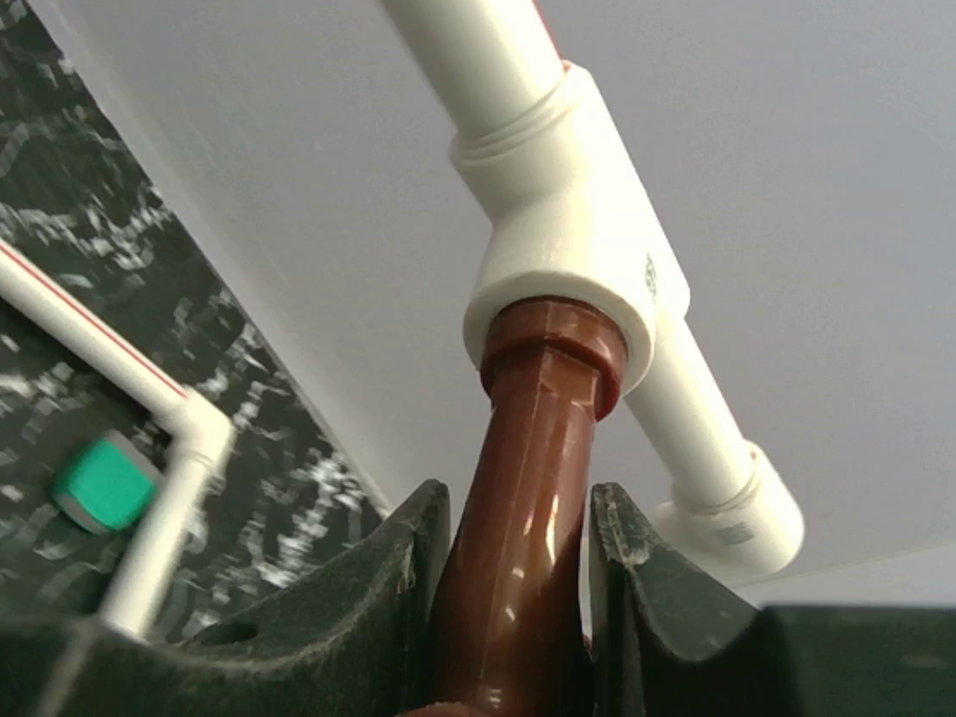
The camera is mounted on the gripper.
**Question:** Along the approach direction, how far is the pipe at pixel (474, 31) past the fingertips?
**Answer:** about 0.057 meters

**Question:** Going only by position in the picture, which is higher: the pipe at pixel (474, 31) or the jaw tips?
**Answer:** the pipe at pixel (474, 31)

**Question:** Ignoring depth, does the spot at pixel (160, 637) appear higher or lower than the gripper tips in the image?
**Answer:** lower

